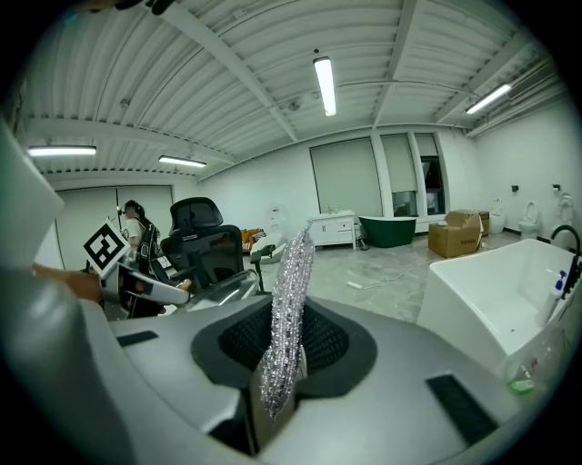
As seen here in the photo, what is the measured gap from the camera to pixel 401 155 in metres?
2.52

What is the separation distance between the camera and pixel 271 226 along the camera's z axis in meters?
3.55

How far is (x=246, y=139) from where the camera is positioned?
287.9 cm

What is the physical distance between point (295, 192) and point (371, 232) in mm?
2043

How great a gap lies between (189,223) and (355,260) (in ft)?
7.82

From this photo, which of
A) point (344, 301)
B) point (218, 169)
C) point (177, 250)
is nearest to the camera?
point (177, 250)

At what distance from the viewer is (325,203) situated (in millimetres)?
3365

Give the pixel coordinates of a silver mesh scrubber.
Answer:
[289, 309]

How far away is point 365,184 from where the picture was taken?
299.1cm

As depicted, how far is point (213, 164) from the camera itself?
383.3cm

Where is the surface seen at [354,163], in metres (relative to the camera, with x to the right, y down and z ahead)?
(1.579, -1.634, 2.979)

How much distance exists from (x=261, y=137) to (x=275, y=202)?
1.67 m

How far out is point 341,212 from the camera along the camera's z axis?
296.1 cm

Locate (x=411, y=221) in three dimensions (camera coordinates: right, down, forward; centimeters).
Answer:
(238.6, -17.3, 217.0)

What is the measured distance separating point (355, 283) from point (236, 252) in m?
1.48

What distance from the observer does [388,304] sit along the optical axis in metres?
1.08

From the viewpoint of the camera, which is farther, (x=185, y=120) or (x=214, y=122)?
(x=214, y=122)

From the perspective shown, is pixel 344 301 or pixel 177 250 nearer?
pixel 177 250
